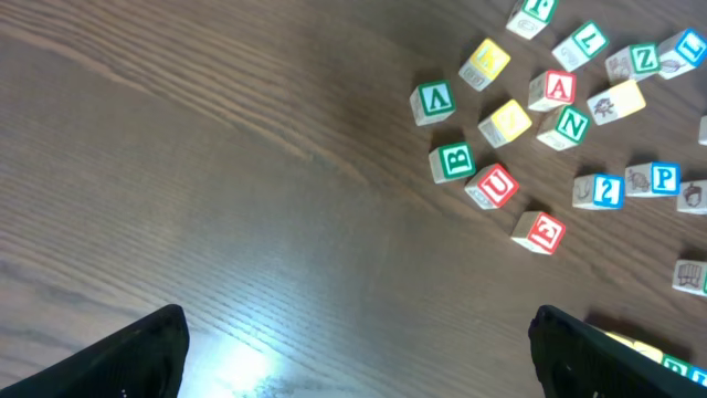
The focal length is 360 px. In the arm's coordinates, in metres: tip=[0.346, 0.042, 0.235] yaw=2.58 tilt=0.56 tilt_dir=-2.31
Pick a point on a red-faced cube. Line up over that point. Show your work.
Red-faced cube: pixel (492, 187)
Going straight down, the gripper lands at: (325, 260)
Gap right in the image ≈ 0.147 m
Gap up in the image ≈ 0.067 m
Image right, in the arm's axes = (cos(yaw), sin(yaw)) = (cos(2.58), sin(2.58)) = (-0.846, 0.533)
Image up, in the arm's axes = (-sin(yaw), cos(yaw)) = (-0.533, -0.846)
Move = gap right × image right + gap up × image up = 0.147 × (-0.846, 0.533) + 0.067 × (-0.533, -0.846) = (-0.160, 0.022) m
Goal = tip + move = (0.346, 0.042) + (-0.160, 0.022) = (0.186, 0.064) m
Length of the move = √((-0.160)² + 0.022²) = 0.162 m
Lined up before the move (within 0.02 m)? 0.162 ≥ 0.02, so no
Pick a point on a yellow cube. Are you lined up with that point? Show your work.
Yellow cube: pixel (489, 60)
Going straight down, the gripper lands at: (325, 260)
Gap right in the image ≈ 0.148 m
Gap up in the image ≈ 0.186 m
Image right, in the arm's axes = (cos(yaw), sin(yaw)) = (cos(2.58), sin(2.58)) = (-0.846, 0.533)
Image up, in the arm's axes = (-sin(yaw), cos(yaw)) = (-0.533, -0.846)
Move = gap right × image right + gap up × image up = 0.148 × (-0.846, 0.533) + 0.186 × (-0.533, -0.846) = (-0.224, -0.078) m
Goal = tip + move = (0.346, 0.042) + (-0.224, -0.078) = (0.122, -0.036) m
Length of the move = √((-0.224)² + (-0.078)²) = 0.237 m
Lined up (within 0.02 m)? 0.237 ≥ 0.02, so no
